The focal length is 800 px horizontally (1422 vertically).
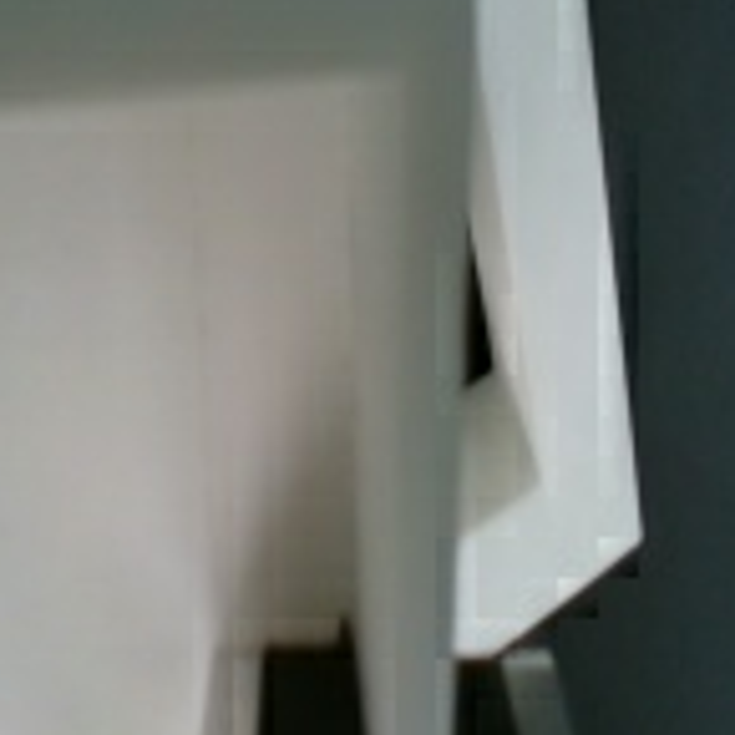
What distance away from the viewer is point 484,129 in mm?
150

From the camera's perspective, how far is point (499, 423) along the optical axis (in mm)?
181

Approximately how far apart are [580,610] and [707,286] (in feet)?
0.190

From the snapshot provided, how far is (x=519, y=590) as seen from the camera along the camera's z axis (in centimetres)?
17.8

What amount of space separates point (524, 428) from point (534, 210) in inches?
1.32

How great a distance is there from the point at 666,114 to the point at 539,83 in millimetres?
55

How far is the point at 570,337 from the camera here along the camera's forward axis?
0.165 metres

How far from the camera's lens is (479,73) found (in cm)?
14.6

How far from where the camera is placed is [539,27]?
14.5 centimetres

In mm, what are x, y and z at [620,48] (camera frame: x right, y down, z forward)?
(57, -40, 181)

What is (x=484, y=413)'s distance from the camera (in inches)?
7.21

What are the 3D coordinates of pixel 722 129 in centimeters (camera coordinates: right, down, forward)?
(8.3, -3.2, 19.2)

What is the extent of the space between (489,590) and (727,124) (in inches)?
3.33

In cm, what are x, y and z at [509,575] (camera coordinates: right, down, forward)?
(3.0, 2.5, 17.7)

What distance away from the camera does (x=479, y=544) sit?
17.2cm

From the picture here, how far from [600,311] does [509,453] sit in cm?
2.7

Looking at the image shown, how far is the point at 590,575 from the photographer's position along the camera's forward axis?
18.1 cm
